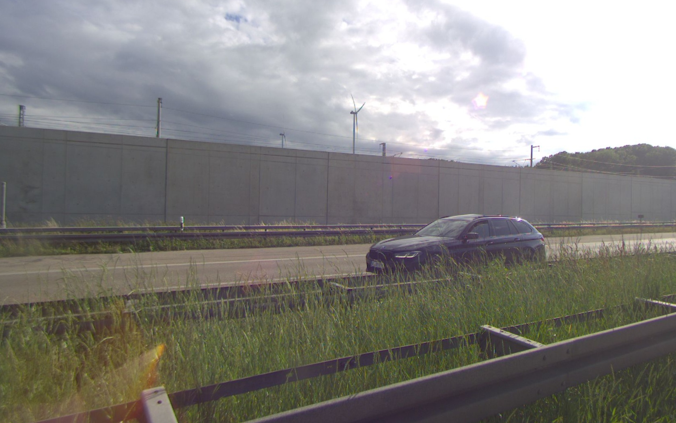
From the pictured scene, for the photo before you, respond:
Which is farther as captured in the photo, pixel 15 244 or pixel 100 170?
pixel 100 170

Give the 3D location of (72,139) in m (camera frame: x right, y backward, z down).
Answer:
(-13.28, -20.39, -3.50)

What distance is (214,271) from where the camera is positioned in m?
9.70

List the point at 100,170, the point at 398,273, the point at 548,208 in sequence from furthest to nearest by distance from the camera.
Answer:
the point at 548,208, the point at 100,170, the point at 398,273

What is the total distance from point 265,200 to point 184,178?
488 cm

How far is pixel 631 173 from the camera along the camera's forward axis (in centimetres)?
4651

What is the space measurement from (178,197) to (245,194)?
3.75 meters

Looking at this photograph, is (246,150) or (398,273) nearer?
(398,273)

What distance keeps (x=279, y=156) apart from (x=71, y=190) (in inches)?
439

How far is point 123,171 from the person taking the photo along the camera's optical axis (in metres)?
21.5

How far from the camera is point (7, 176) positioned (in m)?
19.2

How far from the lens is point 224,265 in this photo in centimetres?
1076

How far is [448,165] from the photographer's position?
107 feet

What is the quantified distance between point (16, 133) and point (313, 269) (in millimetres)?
17951

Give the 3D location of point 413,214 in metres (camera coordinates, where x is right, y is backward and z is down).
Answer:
(5.91, -30.89, 0.19)

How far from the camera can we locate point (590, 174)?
4250 cm

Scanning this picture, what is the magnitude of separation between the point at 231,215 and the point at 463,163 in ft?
64.5

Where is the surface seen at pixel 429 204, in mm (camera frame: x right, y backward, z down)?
(7267, -31552, -536)

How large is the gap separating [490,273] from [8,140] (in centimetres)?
2266

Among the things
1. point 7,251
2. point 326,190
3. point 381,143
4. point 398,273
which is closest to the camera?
point 398,273

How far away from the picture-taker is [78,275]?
910 centimetres

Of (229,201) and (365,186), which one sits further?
(365,186)

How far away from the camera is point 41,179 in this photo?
1984 centimetres
